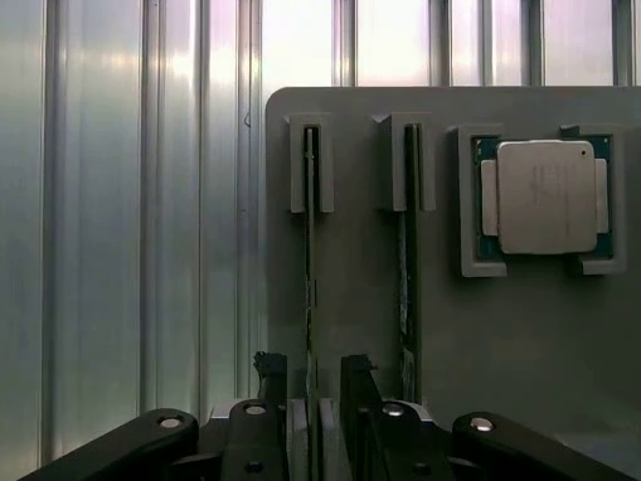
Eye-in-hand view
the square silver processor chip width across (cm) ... 3.8
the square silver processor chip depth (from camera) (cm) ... 18.6
